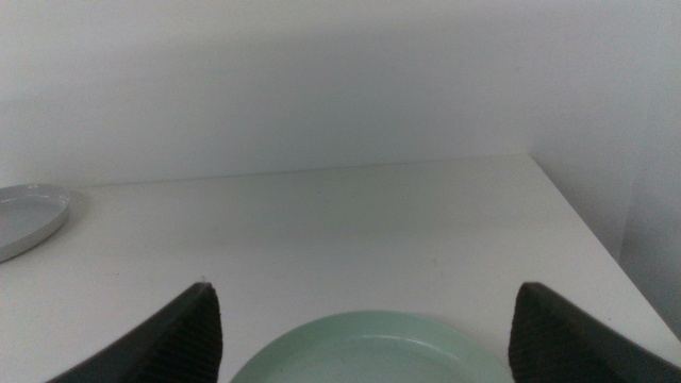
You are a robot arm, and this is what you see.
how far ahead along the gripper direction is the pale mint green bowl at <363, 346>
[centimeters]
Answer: 19.2
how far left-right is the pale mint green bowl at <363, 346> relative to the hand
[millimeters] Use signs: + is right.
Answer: 11
